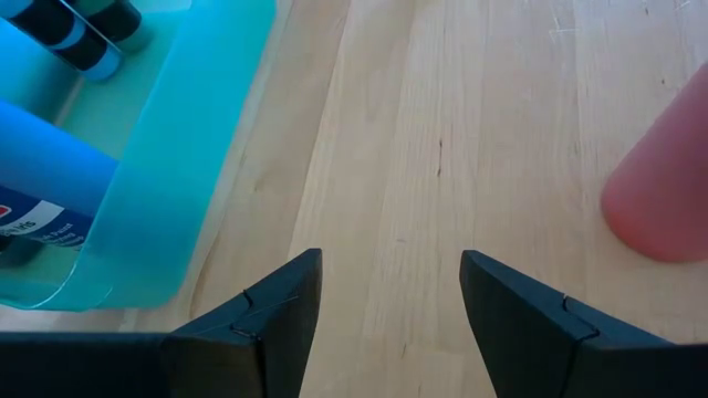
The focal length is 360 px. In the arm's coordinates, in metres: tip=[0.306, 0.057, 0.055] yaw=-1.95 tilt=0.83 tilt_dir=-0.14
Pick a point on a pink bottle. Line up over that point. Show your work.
Pink bottle: at (655, 195)
Where the gripper would land: (413, 302)
Gap right in the image: about 0.091 m
Gap up in the image: about 0.026 m
Image right, in the arm's axes = (cos(yaw), sin(yaw)) = (cos(-1.95), sin(-1.95)) = (-0.370, -0.929)
Image up, in the arm's axes = (-sin(yaw), cos(yaw)) = (0.929, -0.370)
Move = gap right * image right + gap up * image up = 0.091 * (-0.370, -0.929) + 0.026 * (0.929, -0.370) = (-0.010, -0.094) m
New position = tip + move = (0.306, 0.057) + (-0.010, -0.094) = (0.296, -0.037) m
Distance to move = sqrt((-0.010)^2 + (-0.094)^2) = 0.095 m
Already lined up (within 0.02 m)? 0.095 >= 0.02, so no
